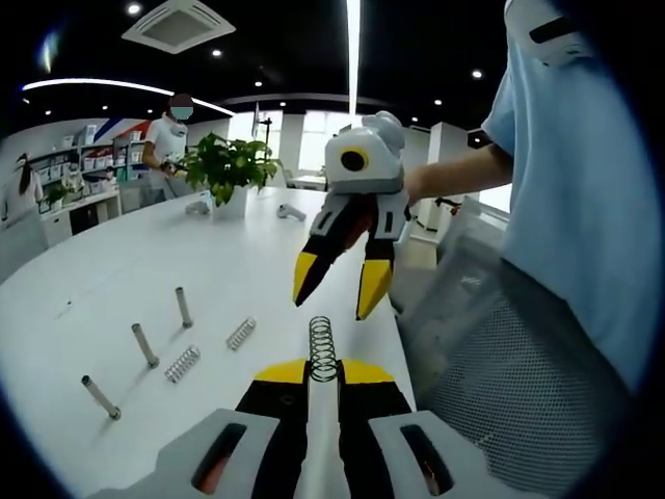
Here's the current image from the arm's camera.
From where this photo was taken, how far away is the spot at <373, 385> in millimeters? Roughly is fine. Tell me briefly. 76 millimeters.
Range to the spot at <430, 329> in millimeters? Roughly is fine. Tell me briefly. About 265 millimeters.
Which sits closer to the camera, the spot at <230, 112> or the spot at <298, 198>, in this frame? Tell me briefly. Looks like the spot at <298, 198>.
